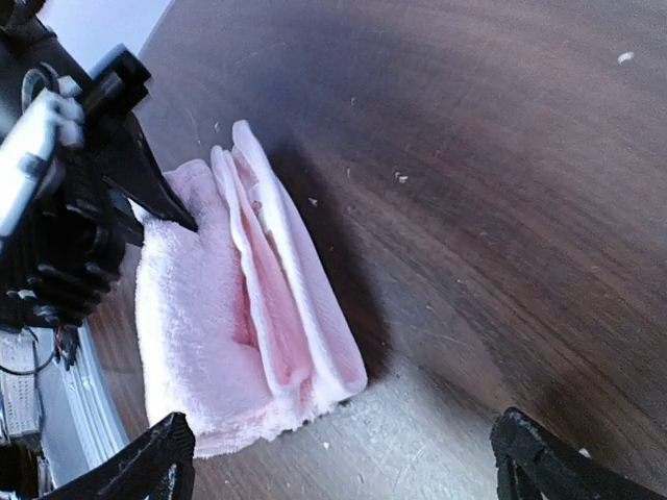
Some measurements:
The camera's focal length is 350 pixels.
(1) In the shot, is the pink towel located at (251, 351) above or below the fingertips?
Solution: above
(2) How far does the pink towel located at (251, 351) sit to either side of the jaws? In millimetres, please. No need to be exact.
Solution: 37 millimeters left
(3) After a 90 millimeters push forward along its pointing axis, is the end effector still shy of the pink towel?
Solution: no
